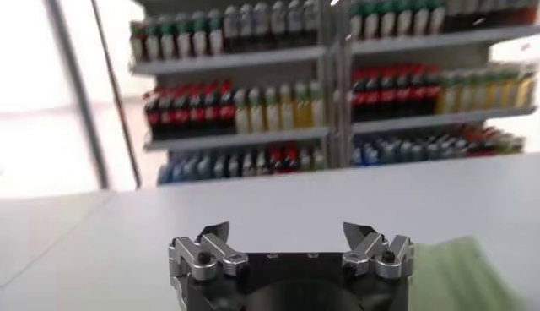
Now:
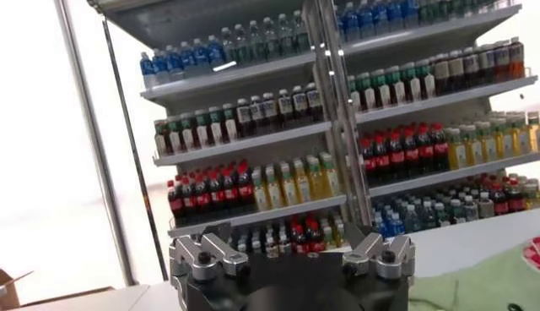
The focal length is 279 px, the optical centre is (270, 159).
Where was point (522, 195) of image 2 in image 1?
[494, 147]
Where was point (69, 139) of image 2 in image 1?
[29, 31]
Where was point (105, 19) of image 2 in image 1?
out of view
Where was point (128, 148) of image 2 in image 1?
[101, 52]
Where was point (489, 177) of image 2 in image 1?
[469, 128]
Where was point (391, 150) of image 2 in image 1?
[381, 87]
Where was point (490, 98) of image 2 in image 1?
[492, 45]
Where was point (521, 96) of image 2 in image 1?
[523, 48]
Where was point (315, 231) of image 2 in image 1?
[293, 160]
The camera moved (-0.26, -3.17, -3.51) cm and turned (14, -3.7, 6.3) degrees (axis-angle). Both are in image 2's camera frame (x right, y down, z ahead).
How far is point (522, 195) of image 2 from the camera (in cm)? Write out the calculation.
In image 1: (494, 147)
Lens distortion: small
Corrected for the turn = (494, 147) rotated by (-14, 3.7, -6.3) degrees = (528, 190)
Shift in x = 528 - 522 = 6 px, too small to triangulate
Depth ~ 129.3 cm
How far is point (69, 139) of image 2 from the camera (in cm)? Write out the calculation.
In image 1: (29, 31)
Lens distortion: small
Corrected for the turn = (29, 31) rotated by (-14, 3.7, -6.3) degrees = (65, 133)
Shift in y = 133 - 139 = -6 px, too small to triangulate
Depth ~ 195.9 cm
